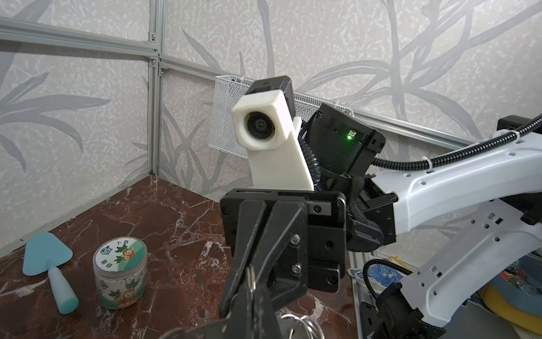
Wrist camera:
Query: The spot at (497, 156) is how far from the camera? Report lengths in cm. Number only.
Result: 26.7
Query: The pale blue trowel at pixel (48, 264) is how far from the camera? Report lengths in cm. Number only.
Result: 39.5
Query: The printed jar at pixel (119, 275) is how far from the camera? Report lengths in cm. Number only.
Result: 35.0
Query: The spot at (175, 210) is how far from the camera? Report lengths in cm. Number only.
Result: 63.9
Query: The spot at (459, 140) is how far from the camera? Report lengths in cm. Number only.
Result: 56.6
